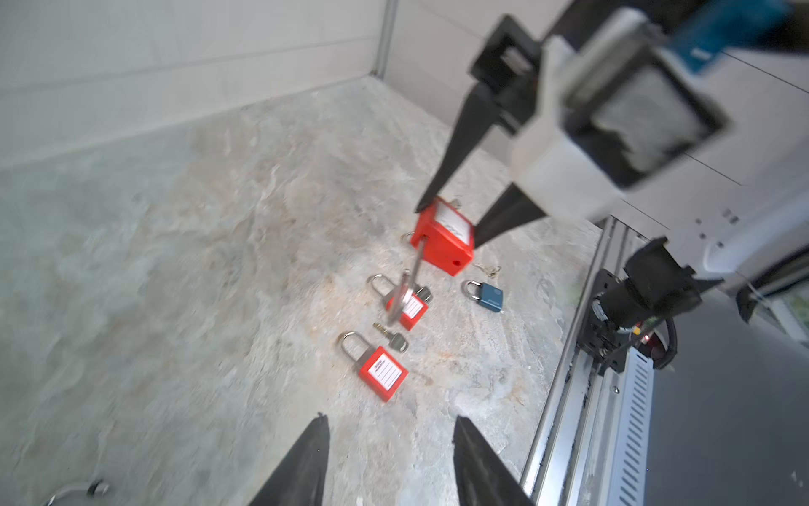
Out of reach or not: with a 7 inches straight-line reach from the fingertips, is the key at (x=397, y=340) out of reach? Yes.
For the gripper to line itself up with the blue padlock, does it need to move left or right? Right.
